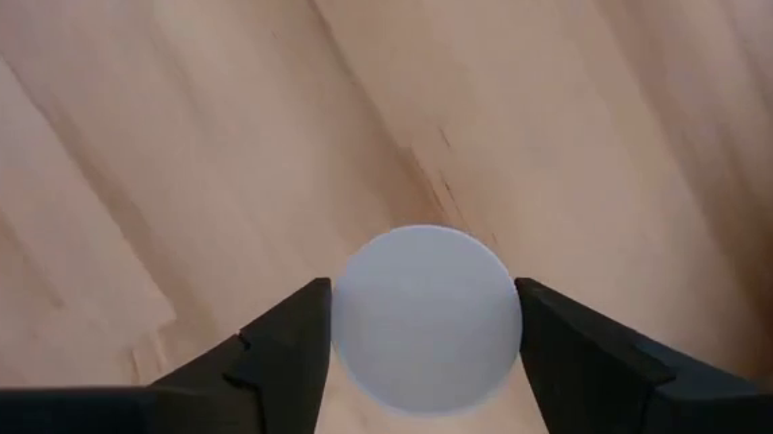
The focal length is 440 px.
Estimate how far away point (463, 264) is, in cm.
10.0
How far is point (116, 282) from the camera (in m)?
0.22
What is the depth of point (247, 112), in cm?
20.7
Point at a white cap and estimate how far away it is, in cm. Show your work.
Position in the image: (426, 310)
Edges: (426, 225), (426, 414)
Span in the image = 414 - 225 = 189 px
Physical span: about 4.3 cm
Distance = focal length * physical span / span in the image = 440 * 4.3 / 189 = 10.0 cm
